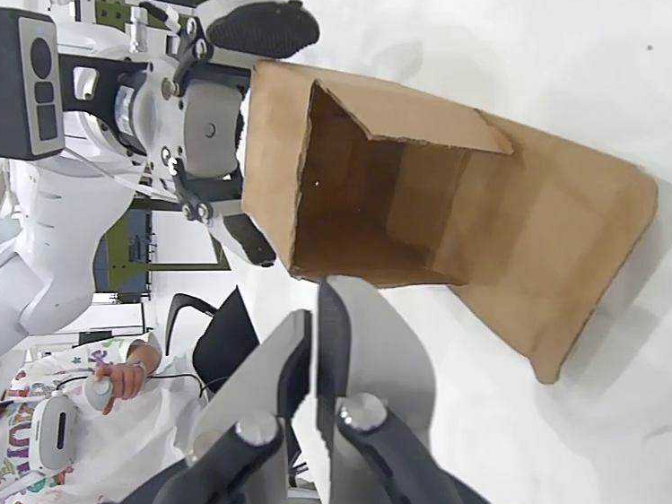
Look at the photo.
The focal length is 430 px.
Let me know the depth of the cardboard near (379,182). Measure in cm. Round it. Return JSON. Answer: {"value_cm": 24}
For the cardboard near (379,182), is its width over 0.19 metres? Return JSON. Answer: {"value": false}
